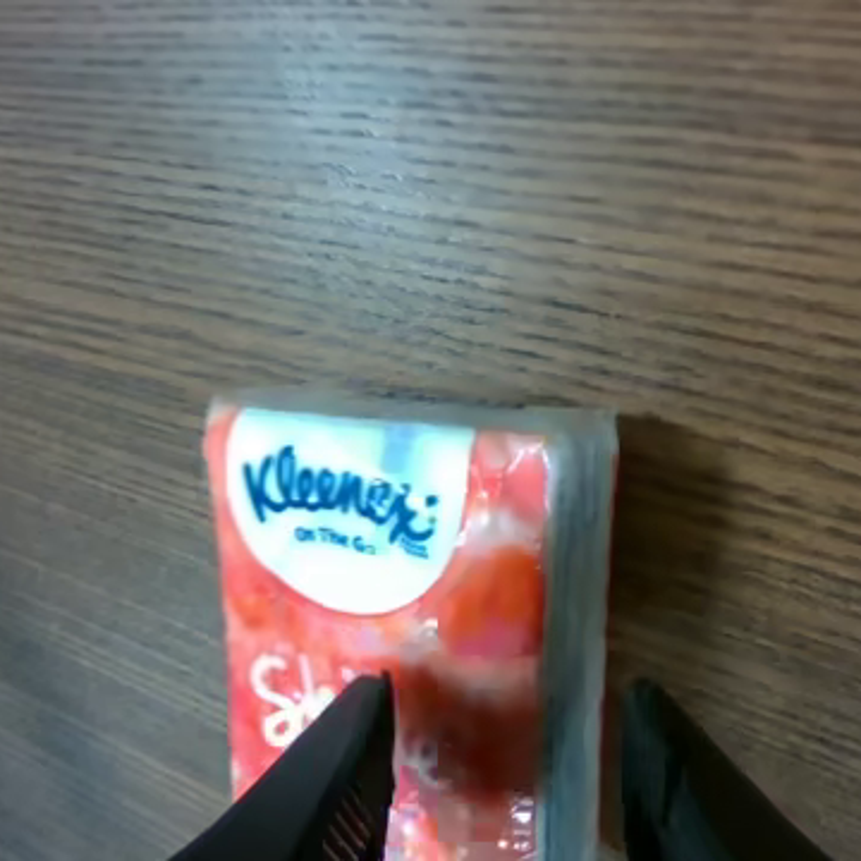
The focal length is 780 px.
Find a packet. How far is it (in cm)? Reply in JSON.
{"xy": [414, 513], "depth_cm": 9.1}
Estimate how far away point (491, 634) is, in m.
0.090
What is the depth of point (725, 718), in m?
0.111
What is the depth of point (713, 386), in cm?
10.5
